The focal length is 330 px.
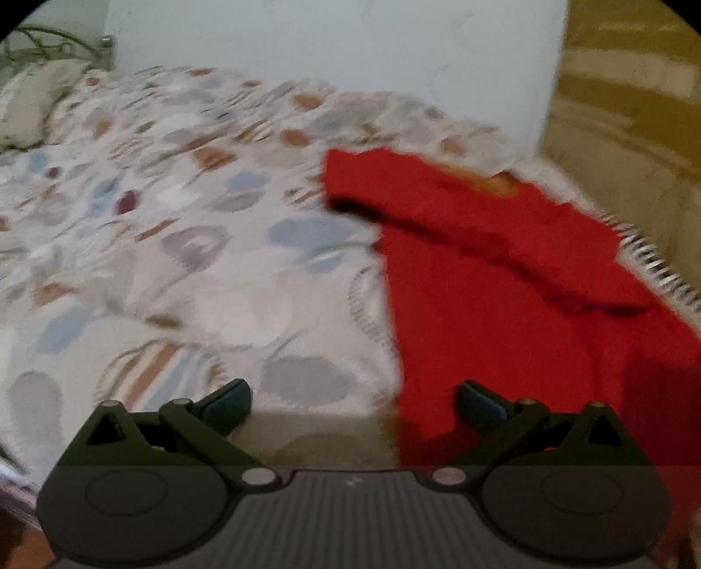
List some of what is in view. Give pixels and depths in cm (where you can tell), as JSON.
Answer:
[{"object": "patterned bedspread", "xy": [175, 219], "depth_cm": 26.1}, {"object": "small red garment", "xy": [504, 280], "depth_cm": 23.4}, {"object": "pillow", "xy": [30, 104]}]

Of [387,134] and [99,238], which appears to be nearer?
[99,238]

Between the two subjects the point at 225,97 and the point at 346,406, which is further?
the point at 225,97

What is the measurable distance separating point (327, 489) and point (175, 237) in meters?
0.24

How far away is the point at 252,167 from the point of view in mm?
362

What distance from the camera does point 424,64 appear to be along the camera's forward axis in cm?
113.8

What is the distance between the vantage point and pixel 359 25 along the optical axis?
40.12 inches

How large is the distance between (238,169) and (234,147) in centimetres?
6.8

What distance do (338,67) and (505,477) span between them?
1.53 m

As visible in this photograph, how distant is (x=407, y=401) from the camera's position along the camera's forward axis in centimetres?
14.6

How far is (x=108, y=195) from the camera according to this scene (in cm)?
30.3

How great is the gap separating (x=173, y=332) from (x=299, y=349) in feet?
0.26

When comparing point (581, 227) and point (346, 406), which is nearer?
point (346, 406)

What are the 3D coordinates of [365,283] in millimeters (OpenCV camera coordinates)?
(7, -13, 217)

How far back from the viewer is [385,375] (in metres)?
0.17

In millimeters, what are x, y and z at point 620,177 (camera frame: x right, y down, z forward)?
(969, -462, 817)

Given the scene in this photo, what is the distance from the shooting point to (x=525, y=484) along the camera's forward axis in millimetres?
51

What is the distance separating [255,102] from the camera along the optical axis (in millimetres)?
506
